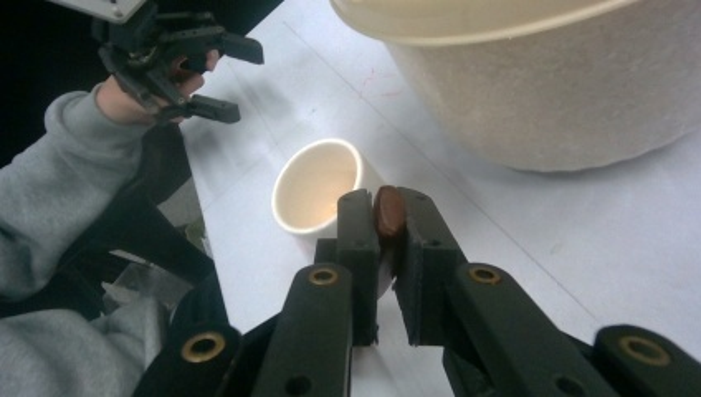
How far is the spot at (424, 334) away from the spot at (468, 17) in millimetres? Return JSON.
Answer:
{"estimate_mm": 91}
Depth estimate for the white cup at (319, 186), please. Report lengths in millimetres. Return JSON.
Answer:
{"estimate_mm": 240}
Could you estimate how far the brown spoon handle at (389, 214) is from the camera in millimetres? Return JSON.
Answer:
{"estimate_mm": 95}
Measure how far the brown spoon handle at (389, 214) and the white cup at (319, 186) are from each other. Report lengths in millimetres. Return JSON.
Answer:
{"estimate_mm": 149}
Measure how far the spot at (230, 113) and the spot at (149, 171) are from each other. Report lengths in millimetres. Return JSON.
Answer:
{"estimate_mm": 229}
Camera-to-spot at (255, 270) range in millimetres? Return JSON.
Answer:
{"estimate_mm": 299}
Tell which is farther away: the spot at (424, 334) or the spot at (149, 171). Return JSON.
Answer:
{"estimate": "spot at (149, 171)"}
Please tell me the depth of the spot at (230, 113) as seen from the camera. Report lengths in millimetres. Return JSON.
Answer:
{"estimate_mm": 314}
